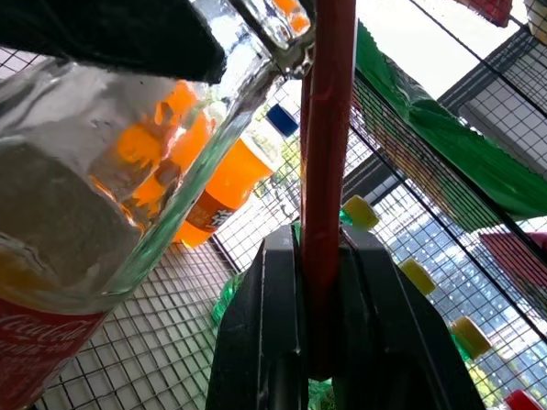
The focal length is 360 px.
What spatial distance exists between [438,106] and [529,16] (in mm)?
217

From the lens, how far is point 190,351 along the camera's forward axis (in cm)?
29.4

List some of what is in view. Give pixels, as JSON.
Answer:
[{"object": "clear glass bottle", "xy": [96, 213]}]

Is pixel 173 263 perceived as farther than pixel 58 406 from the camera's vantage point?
Yes

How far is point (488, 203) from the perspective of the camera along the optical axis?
6.85 inches

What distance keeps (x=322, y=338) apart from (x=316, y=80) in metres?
0.050

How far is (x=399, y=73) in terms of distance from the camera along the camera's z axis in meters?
0.205

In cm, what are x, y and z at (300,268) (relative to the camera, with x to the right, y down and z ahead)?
(0.6, 1.3, 7.5)

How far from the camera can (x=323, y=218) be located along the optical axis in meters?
0.069

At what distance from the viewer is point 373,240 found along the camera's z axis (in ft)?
0.262

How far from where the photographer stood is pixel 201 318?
1.125 ft

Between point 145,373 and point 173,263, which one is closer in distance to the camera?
point 145,373

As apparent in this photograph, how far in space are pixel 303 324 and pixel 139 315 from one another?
0.247 m

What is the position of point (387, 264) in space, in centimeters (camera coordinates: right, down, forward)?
(2.3, 1.2, 7.2)

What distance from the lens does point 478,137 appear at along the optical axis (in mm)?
171

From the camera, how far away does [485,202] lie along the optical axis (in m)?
0.176
